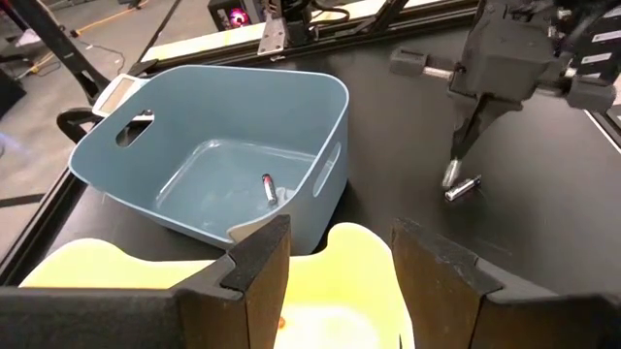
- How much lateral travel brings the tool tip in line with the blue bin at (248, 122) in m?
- 0.099 metres to the left
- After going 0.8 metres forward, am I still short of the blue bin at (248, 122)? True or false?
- False
